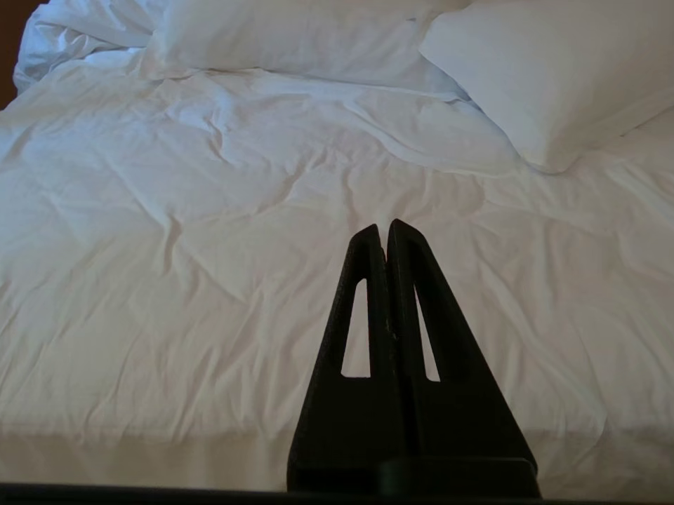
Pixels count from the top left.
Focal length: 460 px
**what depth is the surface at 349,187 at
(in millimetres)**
718 mm

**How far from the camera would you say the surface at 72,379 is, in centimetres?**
49.0 cm

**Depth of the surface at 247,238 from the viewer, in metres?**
0.630 m

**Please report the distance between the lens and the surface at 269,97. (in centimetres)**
97.3 cm

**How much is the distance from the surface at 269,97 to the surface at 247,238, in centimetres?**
46.5 cm

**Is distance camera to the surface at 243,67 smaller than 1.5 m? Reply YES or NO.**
YES

